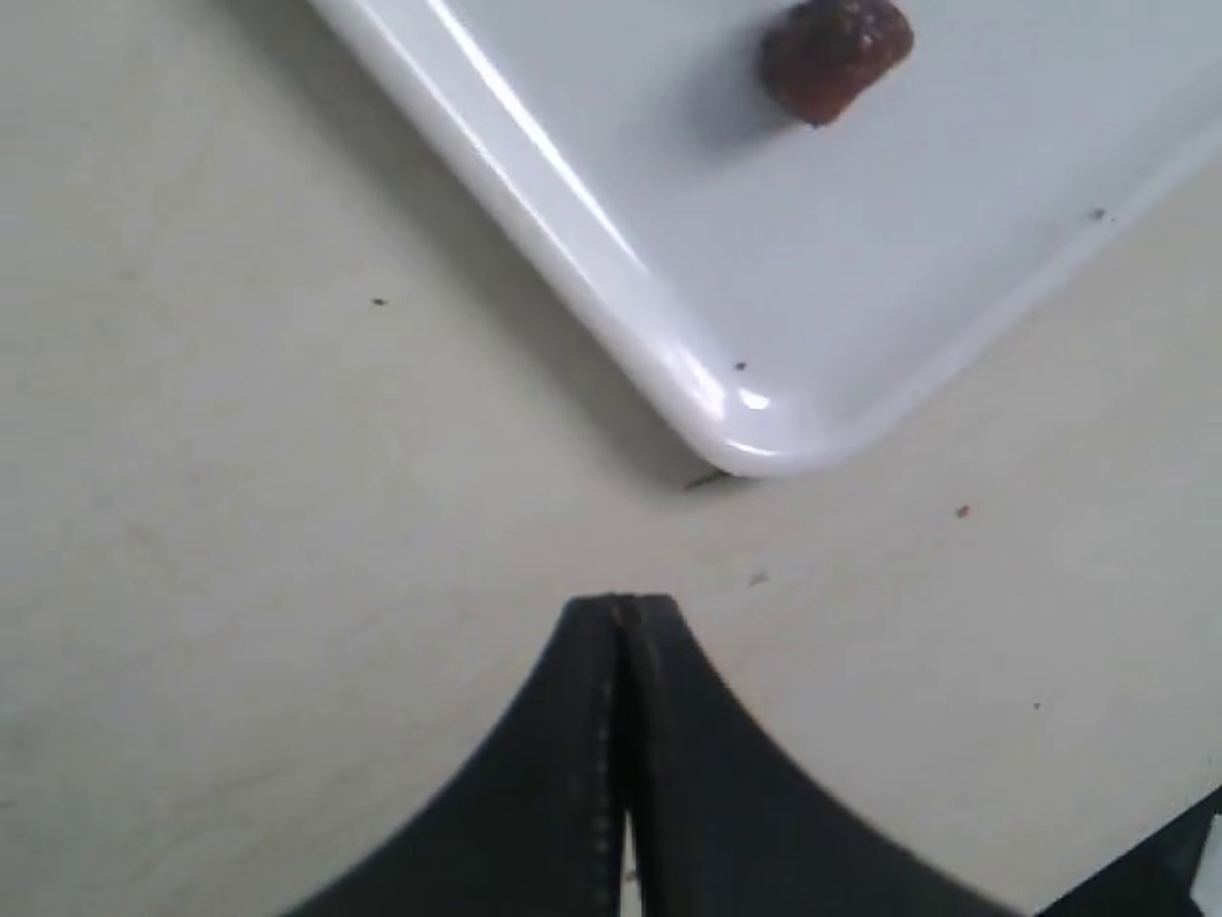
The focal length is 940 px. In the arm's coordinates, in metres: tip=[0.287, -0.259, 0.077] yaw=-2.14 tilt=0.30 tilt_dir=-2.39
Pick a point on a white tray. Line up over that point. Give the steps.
White tray: at (787, 281)
Where the gripper would land: (498, 406)
Offset right in the picture ≈ 0.063 m
Offset up in the picture ≈ 0.021 m
Picture right, in the arm's axes = (cos(yaw), sin(yaw)) = (cos(-2.14), sin(-2.14)) = (-0.539, -0.842)
Picture up, in the arm's axes = (-sin(yaw), cos(yaw)) = (0.842, -0.539)
Move = offset right × picture right + offset up × picture up = 0.063 × (-0.539, -0.842) + 0.021 × (0.842, -0.539) = (-0.016, -0.064) m
Goal = tip + move = (0.287, -0.259) + (-0.016, -0.064) = (0.271, -0.323) m
Length of the move = √((-0.016)² + (-0.064)²) = 0.066 m
Lined up to begin with (within 0.02 m)? 0.066 ≥ 0.02, so no
